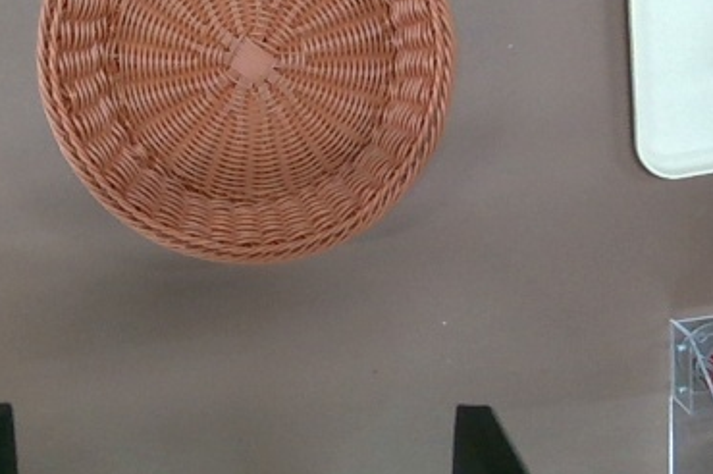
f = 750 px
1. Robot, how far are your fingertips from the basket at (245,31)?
43.0 centimetres
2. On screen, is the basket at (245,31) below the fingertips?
no
